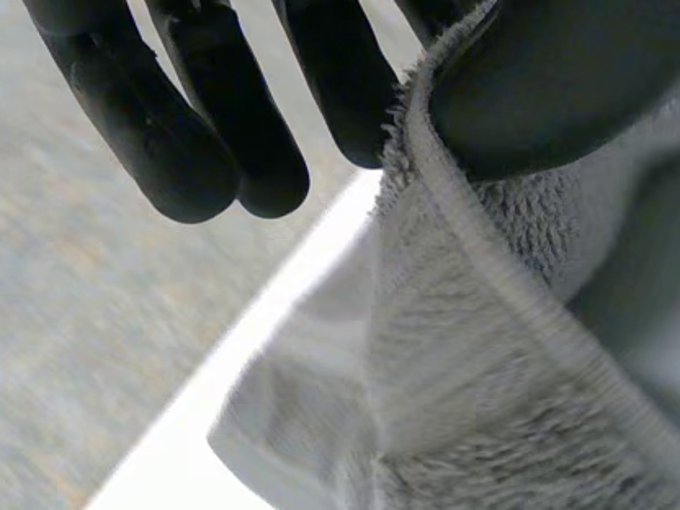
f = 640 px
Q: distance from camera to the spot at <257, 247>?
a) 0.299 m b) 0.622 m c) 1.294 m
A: b
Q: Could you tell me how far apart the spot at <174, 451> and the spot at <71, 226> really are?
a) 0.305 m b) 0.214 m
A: b
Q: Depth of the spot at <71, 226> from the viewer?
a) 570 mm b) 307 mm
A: a
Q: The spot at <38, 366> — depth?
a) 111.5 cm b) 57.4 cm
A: b
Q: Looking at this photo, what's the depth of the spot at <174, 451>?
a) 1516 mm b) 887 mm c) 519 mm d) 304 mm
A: c
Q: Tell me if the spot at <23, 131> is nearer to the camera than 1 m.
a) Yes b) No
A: a
